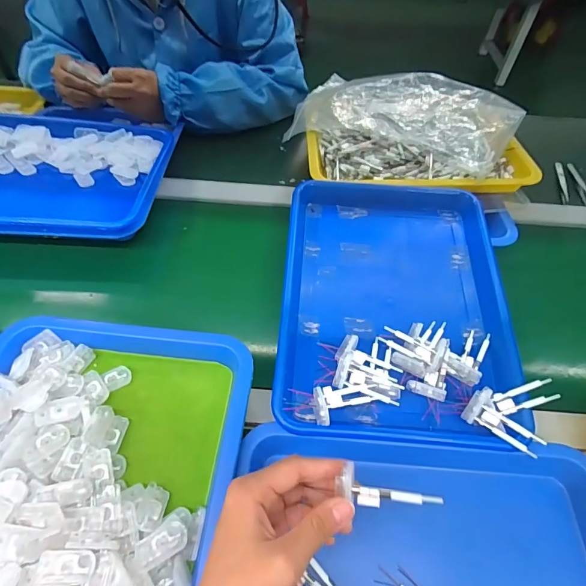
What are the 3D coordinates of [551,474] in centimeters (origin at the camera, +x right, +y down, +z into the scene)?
(24.2, 17.0, 36.2)

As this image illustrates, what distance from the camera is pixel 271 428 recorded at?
36.2cm

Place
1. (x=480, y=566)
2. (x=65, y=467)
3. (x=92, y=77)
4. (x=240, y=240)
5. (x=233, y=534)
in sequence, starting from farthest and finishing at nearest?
(x=92, y=77)
(x=240, y=240)
(x=480, y=566)
(x=65, y=467)
(x=233, y=534)

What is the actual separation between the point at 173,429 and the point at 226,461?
68mm

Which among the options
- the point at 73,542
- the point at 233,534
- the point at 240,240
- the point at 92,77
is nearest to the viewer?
the point at 233,534

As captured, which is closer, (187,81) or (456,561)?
(456,561)

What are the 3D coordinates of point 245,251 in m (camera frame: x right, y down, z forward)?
(-0.070, -0.062, 0.571)

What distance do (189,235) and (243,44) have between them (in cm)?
39.7

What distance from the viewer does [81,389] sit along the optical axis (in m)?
0.373

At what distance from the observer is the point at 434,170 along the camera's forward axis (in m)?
0.571

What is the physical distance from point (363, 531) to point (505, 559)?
0.425 feet

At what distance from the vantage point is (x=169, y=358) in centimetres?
41.8

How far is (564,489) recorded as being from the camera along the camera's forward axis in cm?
35.6

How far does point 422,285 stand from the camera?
468 mm

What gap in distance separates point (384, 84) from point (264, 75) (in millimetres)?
213

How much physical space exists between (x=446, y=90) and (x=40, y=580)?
2.522 feet

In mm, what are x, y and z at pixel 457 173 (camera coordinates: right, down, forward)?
(238, -173, 560)

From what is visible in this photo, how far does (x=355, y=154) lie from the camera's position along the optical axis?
1.902ft

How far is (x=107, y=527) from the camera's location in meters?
0.300

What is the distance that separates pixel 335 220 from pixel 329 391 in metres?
0.245

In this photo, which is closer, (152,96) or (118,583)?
(118,583)

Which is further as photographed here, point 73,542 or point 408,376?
point 408,376

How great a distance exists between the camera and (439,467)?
15.84 inches
